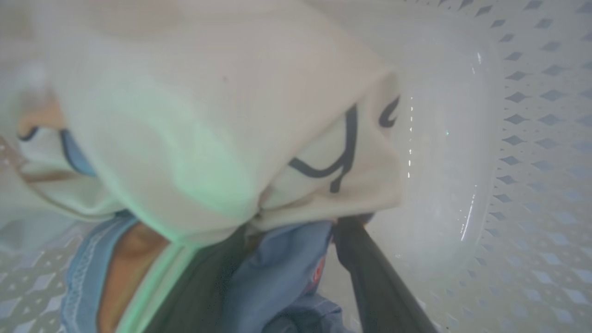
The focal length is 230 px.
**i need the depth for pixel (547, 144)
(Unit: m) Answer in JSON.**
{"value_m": 0.114}

